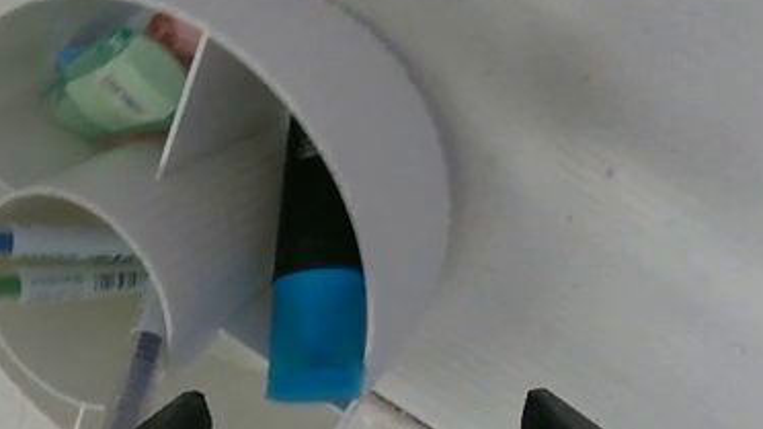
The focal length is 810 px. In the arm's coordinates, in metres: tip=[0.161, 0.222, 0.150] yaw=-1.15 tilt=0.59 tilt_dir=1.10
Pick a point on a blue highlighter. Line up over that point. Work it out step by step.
Blue highlighter: pixel (314, 313)
Where the gripper would land: (537, 184)
Gap right in the picture ~ -0.036 m
Gap up in the picture ~ -0.012 m
Picture right, in the arm's axes = (cos(yaw), sin(yaw)) = (cos(-1.15), sin(-1.15)) = (0.408, -0.913)
Picture up, in the arm's axes = (-sin(yaw), cos(yaw)) = (0.913, 0.408)
Move = gap right * picture right + gap up * picture up = -0.036 * (0.408, -0.913) + (-0.012) * (0.913, 0.408) = (-0.026, 0.028) m
Target = tip + move = (0.161, 0.222) + (-0.026, 0.028) = (0.135, 0.250) m
Length of the move = sqrt((-0.026)**2 + 0.028**2) = 0.038 m
Lined up before moving (within 0.02 m)? 0.038 >= 0.02, so no
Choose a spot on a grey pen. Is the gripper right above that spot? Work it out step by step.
Grey pen: pixel (134, 374)
Where the gripper would land: (537, 184)
Gap right in the picture ~ -0.066 m
Gap up in the picture ~ -0.019 m
Picture right, in the arm's axes = (cos(yaw), sin(yaw)) = (cos(-1.15), sin(-1.15)) = (0.408, -0.913)
Picture up, in the arm's axes = (-sin(yaw), cos(yaw)) = (0.913, 0.408)
Move = gap right * picture right + gap up * picture up = -0.066 * (0.408, -0.913) + (-0.019) * (0.913, 0.408) = (-0.044, 0.053) m
Target = tip + move = (0.161, 0.222) + (-0.044, 0.053) = (0.117, 0.275) m
Length of the move = sqrt((-0.044)**2 + 0.053**2) = 0.069 m
Lined up (within 0.02 m)? 0.069 >= 0.02, so no
